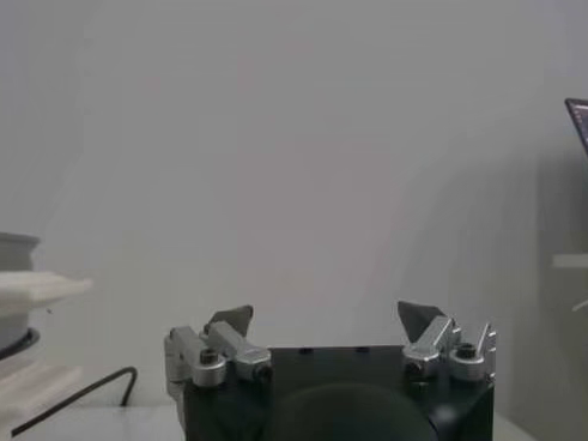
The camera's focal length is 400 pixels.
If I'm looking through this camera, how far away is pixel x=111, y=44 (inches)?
Approx. 23.0 inches

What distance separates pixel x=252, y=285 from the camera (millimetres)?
Approx. 575 millimetres

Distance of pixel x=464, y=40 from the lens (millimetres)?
Approx. 628 millimetres

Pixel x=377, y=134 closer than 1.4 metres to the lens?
Yep

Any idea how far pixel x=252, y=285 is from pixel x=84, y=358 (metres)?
Approx. 0.247 metres

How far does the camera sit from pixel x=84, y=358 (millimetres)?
Approx. 551 millimetres

